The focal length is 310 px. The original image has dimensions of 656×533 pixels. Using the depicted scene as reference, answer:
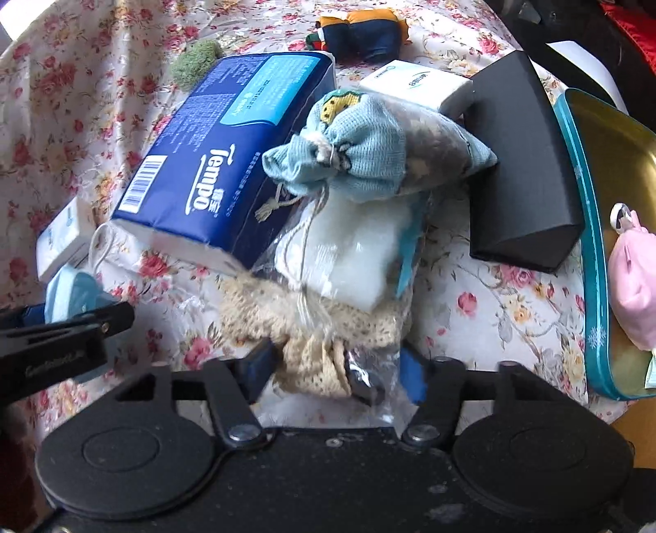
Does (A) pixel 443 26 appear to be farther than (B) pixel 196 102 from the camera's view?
Yes

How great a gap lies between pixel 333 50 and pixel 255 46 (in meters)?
0.11

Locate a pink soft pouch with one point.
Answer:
(634, 287)

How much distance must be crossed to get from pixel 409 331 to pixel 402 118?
105 millimetres

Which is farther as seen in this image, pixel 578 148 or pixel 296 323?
pixel 578 148

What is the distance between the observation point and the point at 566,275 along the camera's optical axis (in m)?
0.16

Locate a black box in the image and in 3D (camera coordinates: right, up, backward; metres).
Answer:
(521, 164), at (0.103, 0.059, -0.139)

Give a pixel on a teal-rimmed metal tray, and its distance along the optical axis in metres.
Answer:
[597, 273], 0.150 metres

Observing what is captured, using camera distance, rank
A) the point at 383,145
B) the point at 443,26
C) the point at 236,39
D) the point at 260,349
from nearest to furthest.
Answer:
1. the point at 383,145
2. the point at 260,349
3. the point at 443,26
4. the point at 236,39

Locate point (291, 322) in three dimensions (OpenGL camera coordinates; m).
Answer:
(-0.019, -0.023, -0.138)

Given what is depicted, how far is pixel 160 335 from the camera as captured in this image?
170mm

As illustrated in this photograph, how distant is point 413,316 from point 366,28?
24.4cm

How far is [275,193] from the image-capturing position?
0.511 ft

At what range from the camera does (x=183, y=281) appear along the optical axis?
18.1cm

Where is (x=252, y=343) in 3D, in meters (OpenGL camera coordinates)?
(-0.043, -0.039, -0.155)

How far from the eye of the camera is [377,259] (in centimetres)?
13.6

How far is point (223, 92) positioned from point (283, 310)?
0.14 metres

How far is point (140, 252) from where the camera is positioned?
183 mm

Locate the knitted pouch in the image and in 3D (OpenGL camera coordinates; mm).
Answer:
(361, 152), at (10, 42, -103)

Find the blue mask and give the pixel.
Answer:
(72, 291)

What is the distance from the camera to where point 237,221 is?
0.432ft

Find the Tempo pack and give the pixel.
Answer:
(230, 160)

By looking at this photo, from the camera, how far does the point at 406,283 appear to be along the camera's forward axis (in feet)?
0.47
